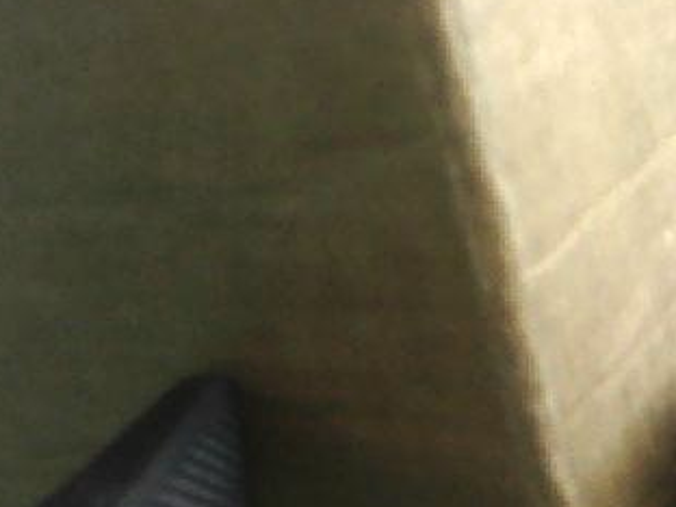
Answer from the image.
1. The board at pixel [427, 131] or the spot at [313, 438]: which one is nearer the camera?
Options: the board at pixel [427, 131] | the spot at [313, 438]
the board at pixel [427, 131]
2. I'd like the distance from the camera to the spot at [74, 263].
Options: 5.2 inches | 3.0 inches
5.2 inches
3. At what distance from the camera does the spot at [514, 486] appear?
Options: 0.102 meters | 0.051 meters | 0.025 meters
0.102 meters
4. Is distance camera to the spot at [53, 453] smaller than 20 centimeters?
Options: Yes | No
Yes
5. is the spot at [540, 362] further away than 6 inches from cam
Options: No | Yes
No
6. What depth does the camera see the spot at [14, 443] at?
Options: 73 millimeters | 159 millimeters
159 millimeters
